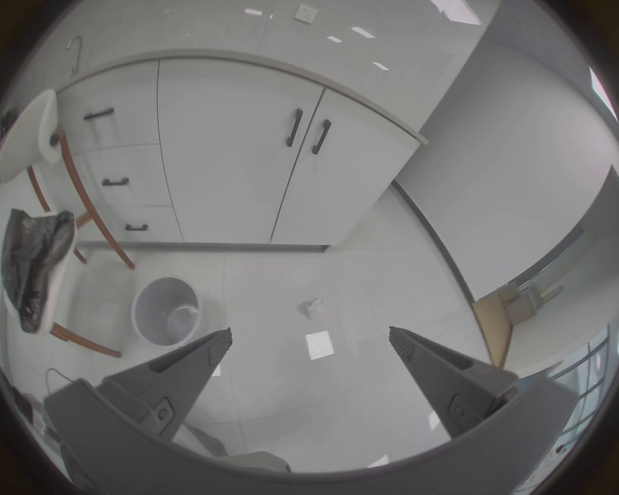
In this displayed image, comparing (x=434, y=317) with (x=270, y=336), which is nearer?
(x=270, y=336)

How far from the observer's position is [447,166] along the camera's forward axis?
5.272 feet

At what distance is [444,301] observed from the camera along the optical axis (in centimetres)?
122.5

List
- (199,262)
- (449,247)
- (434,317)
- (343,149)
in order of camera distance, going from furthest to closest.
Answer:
(449,247) → (434,317) → (199,262) → (343,149)

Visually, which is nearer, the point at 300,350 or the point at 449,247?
the point at 300,350

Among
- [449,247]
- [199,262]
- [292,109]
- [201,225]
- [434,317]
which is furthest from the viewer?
[449,247]

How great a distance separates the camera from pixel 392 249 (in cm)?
135.6

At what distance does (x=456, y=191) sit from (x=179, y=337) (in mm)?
2694

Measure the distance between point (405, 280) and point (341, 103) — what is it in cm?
124.3

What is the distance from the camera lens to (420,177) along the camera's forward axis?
202.9 centimetres

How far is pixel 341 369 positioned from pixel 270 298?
1.531ft

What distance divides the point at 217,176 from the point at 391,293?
1159 millimetres

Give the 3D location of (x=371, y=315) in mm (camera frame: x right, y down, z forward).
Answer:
(365, 385, 886)

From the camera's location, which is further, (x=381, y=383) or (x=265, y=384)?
(x=381, y=383)

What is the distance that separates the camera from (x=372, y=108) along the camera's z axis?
362 millimetres

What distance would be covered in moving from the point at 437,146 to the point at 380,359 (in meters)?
2.59

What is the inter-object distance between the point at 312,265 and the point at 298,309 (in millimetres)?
274

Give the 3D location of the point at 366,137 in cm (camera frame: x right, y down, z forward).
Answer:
(17.7, -33.8, 43.6)

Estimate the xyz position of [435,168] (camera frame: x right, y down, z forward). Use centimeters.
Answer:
(171.3, -107.9, 179.3)

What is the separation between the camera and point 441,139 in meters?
1.63

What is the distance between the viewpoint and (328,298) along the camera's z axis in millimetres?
857

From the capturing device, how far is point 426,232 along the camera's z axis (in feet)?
6.32

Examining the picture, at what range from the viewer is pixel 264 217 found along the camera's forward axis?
25.04 inches
